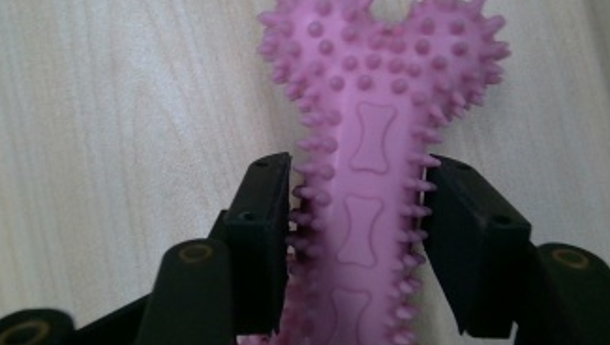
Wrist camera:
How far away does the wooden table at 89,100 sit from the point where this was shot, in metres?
0.122 metres.
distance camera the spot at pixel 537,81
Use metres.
0.114 metres.
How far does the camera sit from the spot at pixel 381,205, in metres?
0.076 metres.
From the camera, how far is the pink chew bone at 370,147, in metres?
0.076 metres.
